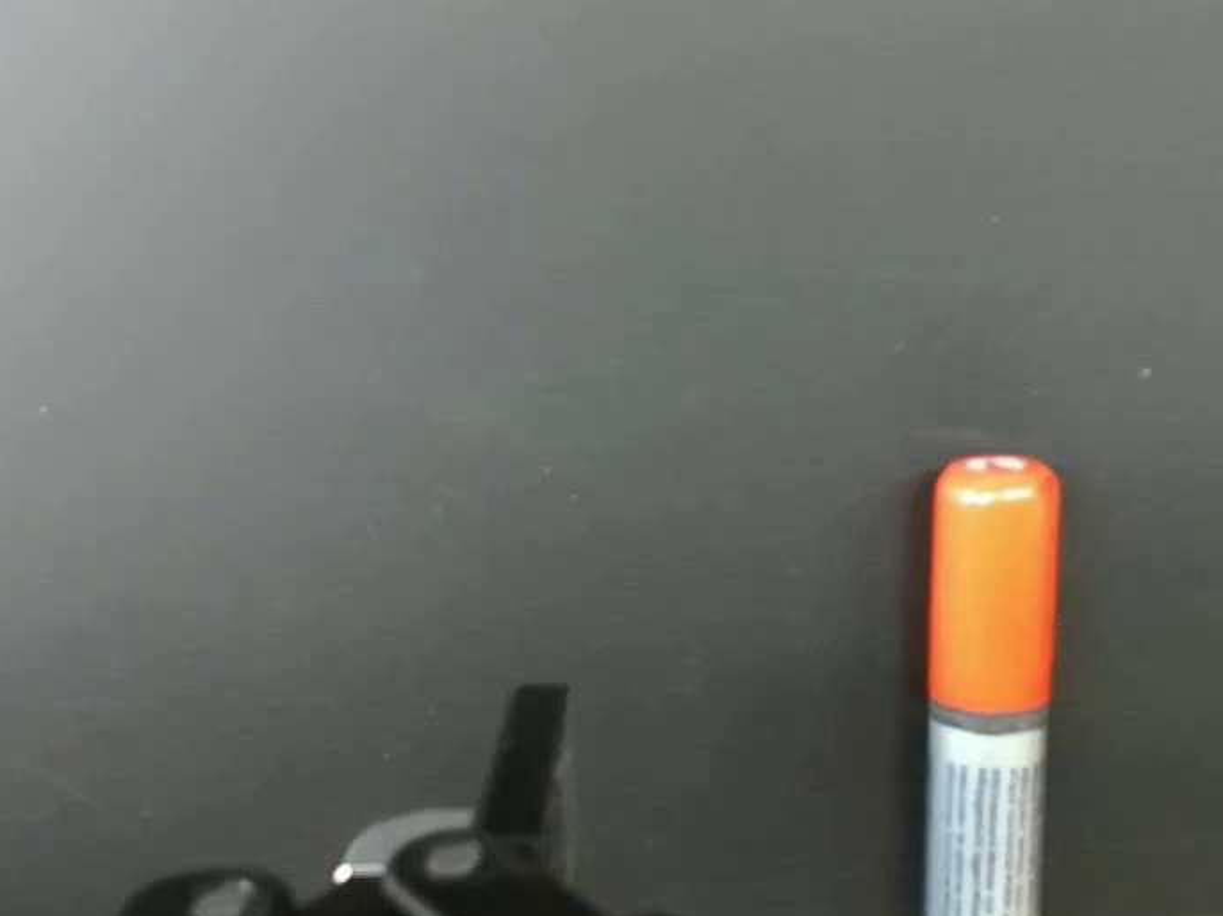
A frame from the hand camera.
the orange-red cap real width: 18 millimeters.
true length of the orange-red cap: 39 millimeters.
